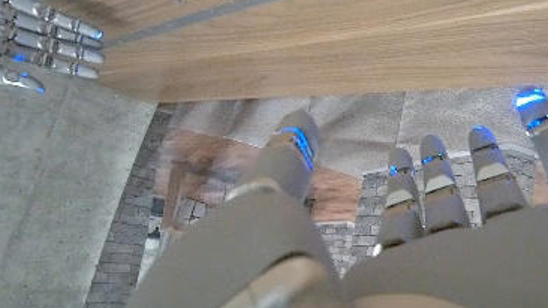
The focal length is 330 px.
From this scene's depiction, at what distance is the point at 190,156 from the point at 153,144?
0.156m

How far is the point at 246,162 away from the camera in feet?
2.582

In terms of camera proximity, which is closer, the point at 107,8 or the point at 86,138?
the point at 107,8

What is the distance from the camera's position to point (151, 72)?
2.687 feet

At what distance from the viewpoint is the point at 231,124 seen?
2.799 ft

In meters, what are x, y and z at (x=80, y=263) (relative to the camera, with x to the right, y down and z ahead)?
(-0.476, 0.260, 1.016)

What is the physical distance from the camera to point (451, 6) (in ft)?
1.059

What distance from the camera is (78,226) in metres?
1.010

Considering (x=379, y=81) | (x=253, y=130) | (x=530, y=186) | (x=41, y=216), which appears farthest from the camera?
(x=41, y=216)

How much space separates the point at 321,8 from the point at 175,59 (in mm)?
379

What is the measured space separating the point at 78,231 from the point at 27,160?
0.194m

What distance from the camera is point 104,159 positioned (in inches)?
41.02

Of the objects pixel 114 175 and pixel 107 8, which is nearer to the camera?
pixel 107 8

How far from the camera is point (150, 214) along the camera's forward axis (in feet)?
3.144

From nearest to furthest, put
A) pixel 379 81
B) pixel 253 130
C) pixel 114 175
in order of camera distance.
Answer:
pixel 379 81
pixel 253 130
pixel 114 175

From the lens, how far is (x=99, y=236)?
3.416 ft

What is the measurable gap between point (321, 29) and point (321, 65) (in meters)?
0.102

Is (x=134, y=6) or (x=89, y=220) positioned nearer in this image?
(x=134, y=6)

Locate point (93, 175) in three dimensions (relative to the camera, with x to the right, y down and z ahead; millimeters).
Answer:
(-452, 51, 1026)

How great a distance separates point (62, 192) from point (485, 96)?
1.003 m

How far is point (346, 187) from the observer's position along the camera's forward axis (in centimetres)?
60.5

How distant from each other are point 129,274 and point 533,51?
3.208 feet

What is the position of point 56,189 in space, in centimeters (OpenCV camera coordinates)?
(-51.0, 7.8, 97.9)
